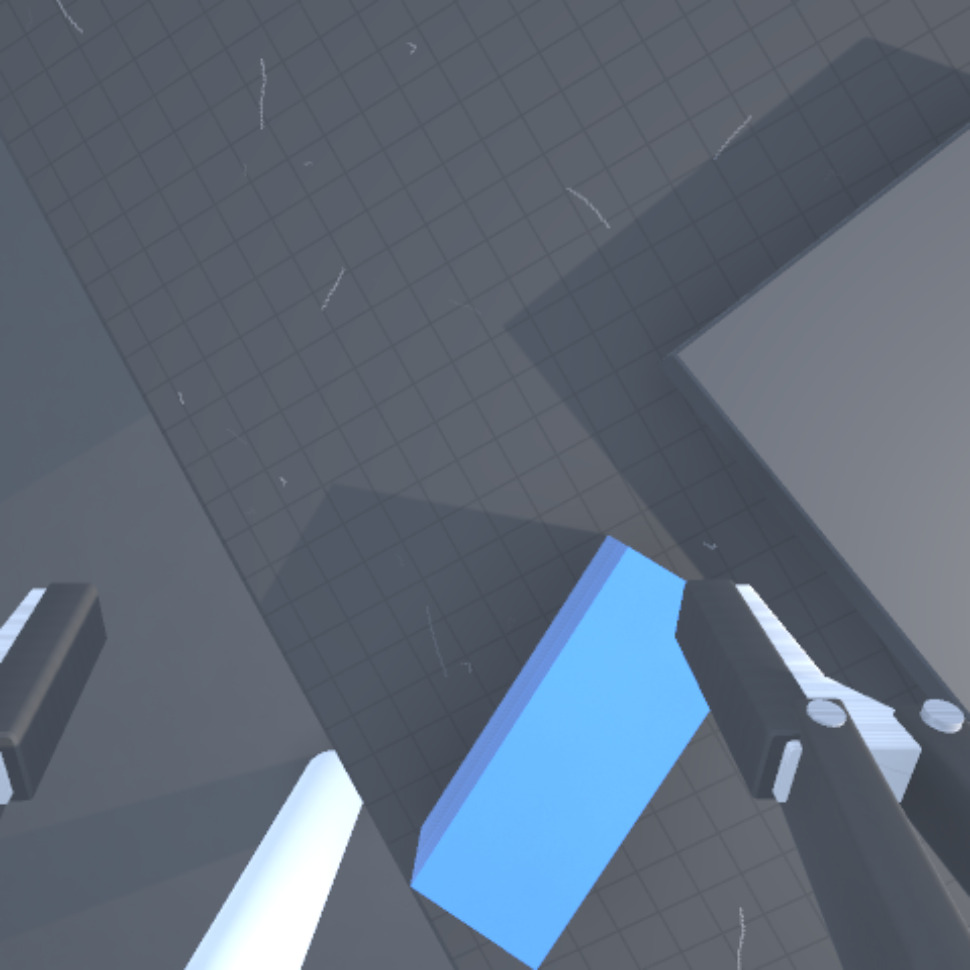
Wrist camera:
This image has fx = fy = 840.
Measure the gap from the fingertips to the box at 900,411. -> 14.3 cm away.
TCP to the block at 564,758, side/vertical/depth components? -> That's 4.3 cm to the right, 6.7 cm down and 3.1 cm forward.
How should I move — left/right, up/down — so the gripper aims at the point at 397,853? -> Shift 0.3 cm to the right and 12.2 cm down.
